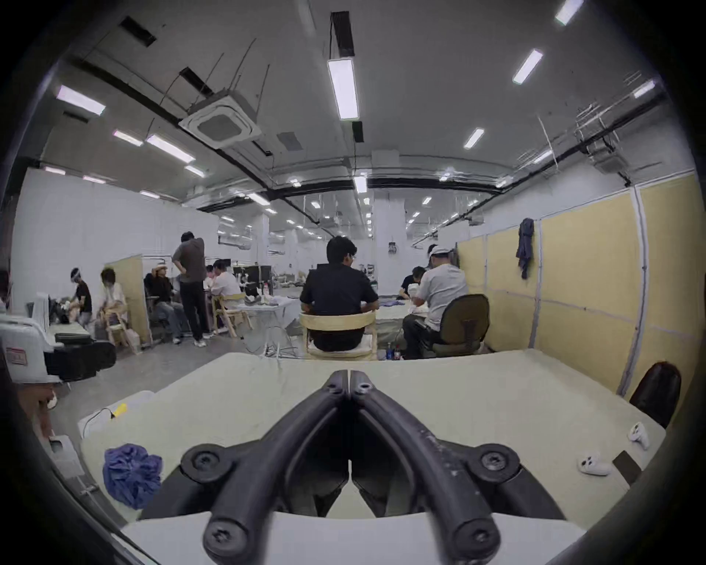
(1) The spot at pixel (242, 184) and the spot at pixel (238, 429): which of them is farther from the lens?
Solution: The spot at pixel (242, 184).
(2) From the camera, how far is the spot at pixel (439, 318)?
Solution: 4.9 ft.
(3) does the spot at pixel (381, 178) exceed 8 ft in distance from the camera
Reply YES or NO.
Solution: YES.
(4) Which is farther away in this picture, the spot at pixel (524, 199) or the spot at pixel (504, 398)?
Solution: The spot at pixel (524, 199).
(5) 3 ft: is the spot at pixel (251, 117) farther than that from the camera? Reply YES or NO.
Solution: YES.
